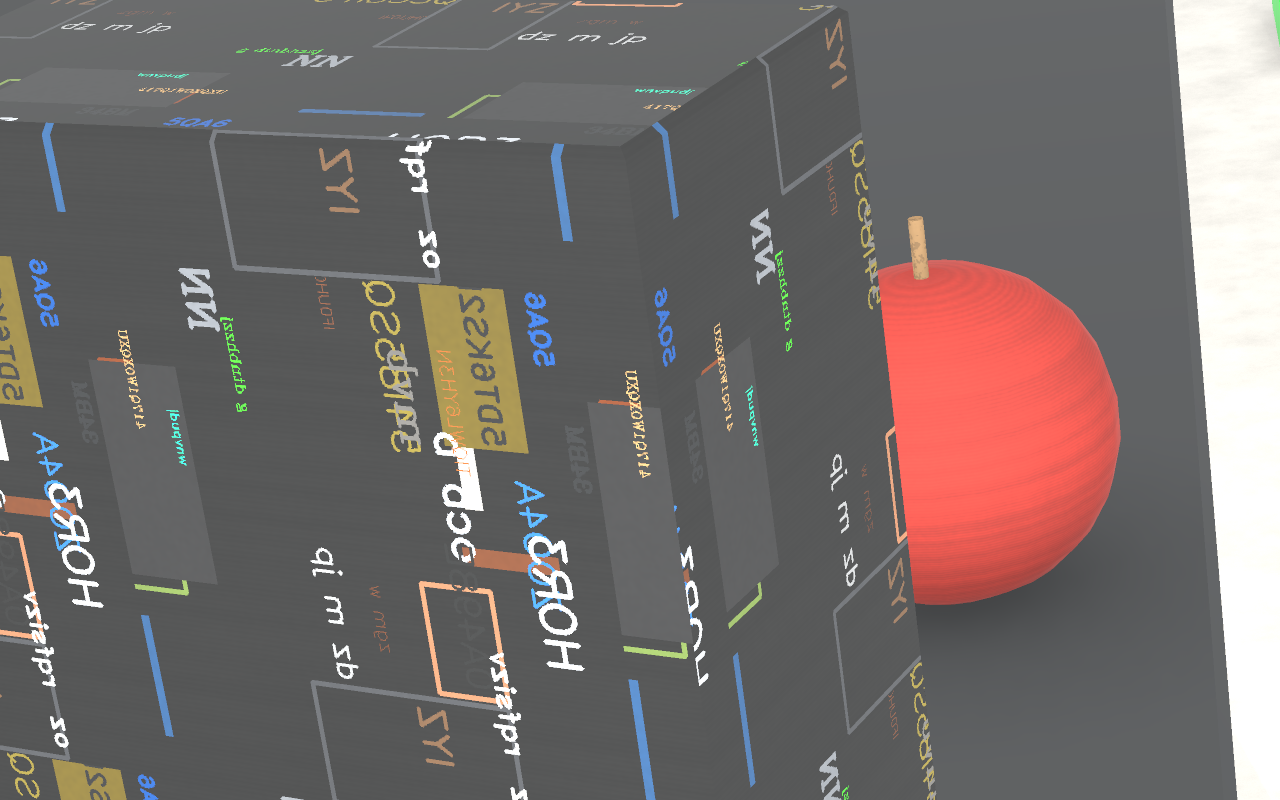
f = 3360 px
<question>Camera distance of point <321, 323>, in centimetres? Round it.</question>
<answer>28</answer>
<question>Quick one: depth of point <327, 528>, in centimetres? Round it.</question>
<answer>28</answer>
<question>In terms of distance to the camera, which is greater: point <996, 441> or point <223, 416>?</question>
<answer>point <996, 441></answer>
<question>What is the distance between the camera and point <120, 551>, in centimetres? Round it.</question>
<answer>30</answer>
